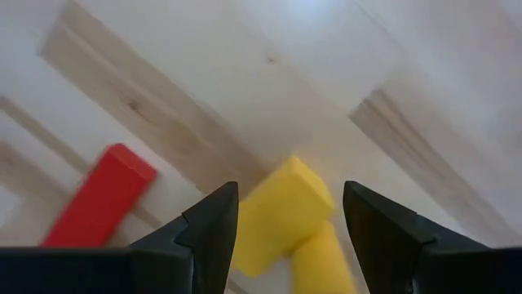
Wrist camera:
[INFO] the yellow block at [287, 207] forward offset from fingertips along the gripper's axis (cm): 1.4
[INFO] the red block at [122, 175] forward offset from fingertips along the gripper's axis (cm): 3.7
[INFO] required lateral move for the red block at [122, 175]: left
